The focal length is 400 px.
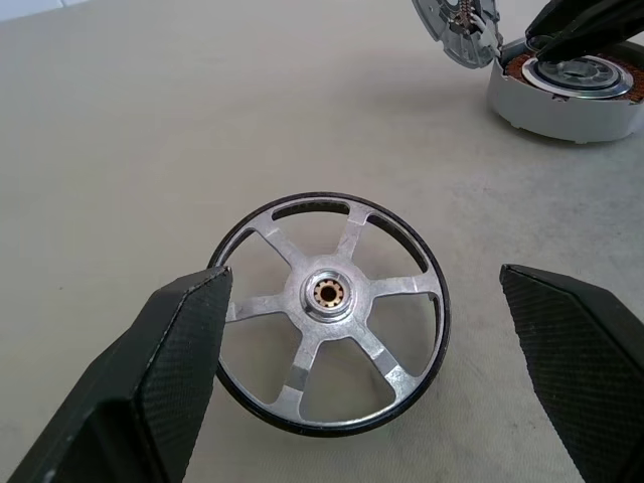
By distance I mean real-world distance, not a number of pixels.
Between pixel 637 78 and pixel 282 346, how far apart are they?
202 millimetres

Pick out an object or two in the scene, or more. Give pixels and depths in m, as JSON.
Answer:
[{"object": "spoked rotor", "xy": [332, 311], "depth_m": 0.097}]

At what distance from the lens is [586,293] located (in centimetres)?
7.1

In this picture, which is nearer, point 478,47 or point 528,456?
point 528,456

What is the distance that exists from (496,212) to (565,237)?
2.5 centimetres

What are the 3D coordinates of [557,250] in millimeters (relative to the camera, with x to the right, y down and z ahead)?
(84, 2, 140)

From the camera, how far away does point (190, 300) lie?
0.073 meters

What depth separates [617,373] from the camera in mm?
61

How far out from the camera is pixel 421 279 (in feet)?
0.349

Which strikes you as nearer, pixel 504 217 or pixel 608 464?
pixel 608 464

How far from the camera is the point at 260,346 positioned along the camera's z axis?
0.110 m

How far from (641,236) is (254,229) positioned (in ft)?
0.456

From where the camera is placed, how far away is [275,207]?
11.3 centimetres

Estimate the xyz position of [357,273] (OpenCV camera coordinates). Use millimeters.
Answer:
(10, 8, 104)

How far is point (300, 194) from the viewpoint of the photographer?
11.5 cm

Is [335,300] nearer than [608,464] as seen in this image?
No

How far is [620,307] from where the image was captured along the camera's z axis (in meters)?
0.068

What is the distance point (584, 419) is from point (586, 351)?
1.2 cm
